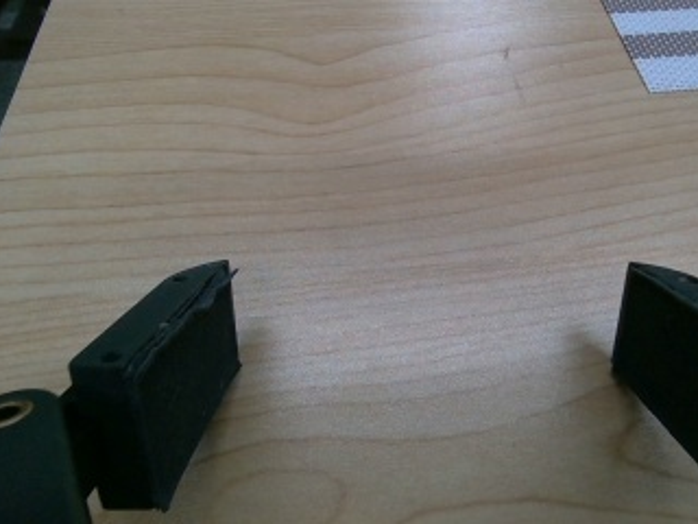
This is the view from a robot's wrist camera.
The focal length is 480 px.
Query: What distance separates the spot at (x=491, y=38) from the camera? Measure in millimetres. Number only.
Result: 147
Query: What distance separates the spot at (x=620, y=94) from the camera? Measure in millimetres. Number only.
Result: 133
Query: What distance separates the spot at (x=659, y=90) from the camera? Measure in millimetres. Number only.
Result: 132
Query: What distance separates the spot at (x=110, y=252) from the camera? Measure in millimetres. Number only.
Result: 119
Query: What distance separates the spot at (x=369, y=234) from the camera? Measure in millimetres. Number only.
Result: 116
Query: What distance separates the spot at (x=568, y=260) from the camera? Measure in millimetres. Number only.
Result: 109
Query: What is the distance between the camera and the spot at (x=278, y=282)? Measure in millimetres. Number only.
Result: 112
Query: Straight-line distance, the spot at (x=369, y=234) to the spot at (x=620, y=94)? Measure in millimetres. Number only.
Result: 87
